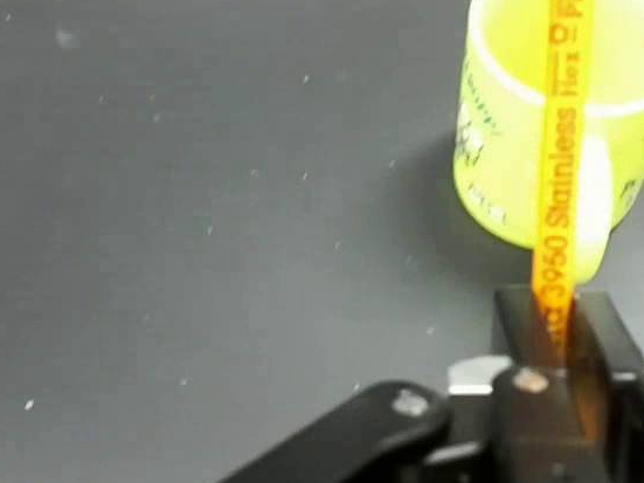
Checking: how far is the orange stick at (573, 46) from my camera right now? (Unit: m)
0.139 meters
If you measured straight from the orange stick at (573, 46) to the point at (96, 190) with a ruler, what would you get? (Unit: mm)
297 millimeters
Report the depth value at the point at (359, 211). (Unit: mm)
384 millimeters
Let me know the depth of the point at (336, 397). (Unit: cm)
34.0 centimeters
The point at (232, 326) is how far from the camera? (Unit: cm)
35.9 centimeters
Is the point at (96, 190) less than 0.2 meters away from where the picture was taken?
no
